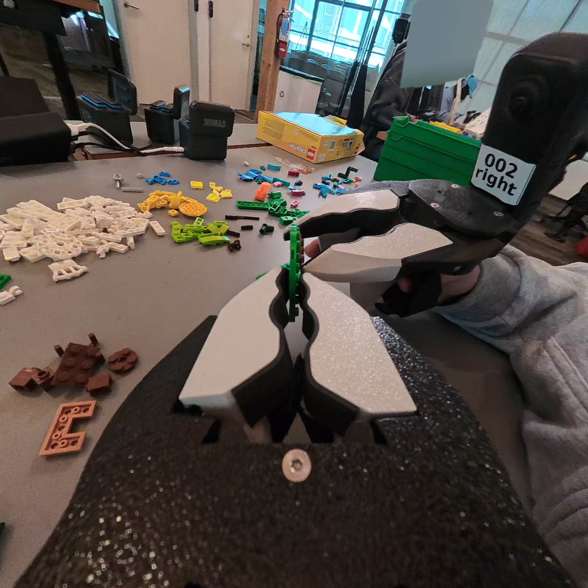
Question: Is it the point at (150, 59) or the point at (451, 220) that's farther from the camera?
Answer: The point at (150, 59) is the more distant one.

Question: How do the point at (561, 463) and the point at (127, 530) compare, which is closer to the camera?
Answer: Should be the point at (127, 530).

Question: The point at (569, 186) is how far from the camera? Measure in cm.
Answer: Around 391.6 cm.

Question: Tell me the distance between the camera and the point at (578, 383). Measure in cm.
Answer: Approximately 15.4 cm.

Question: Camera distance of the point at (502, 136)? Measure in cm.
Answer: 15.2 cm from the camera.

